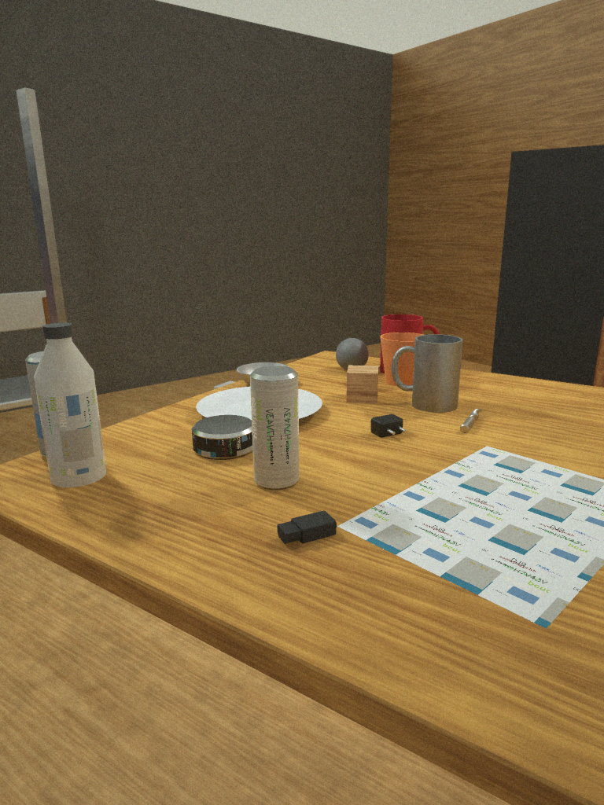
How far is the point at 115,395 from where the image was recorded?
156.31 inches

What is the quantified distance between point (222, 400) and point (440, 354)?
14.12 inches

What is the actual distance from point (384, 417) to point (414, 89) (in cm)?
479.5

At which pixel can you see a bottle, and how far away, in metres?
[68, 411], 0.629 metres

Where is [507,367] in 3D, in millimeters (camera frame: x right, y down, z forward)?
(913, -155, 2509)

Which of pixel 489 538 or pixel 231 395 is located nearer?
pixel 489 538

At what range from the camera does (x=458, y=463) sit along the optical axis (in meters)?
0.707

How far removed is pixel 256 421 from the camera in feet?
2.039

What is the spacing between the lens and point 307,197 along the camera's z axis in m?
4.644

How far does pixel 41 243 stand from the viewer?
1.927 m

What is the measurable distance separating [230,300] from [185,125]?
1.259 metres

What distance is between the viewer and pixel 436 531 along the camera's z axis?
1.815ft

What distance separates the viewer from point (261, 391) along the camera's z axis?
0.606 metres

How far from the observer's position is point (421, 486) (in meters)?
0.647

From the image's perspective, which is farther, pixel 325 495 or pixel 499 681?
pixel 325 495

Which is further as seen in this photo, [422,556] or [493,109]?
[493,109]

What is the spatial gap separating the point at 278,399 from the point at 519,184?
210.9cm

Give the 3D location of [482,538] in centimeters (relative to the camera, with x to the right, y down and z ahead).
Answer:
(17.2, 13.0, 53.9)
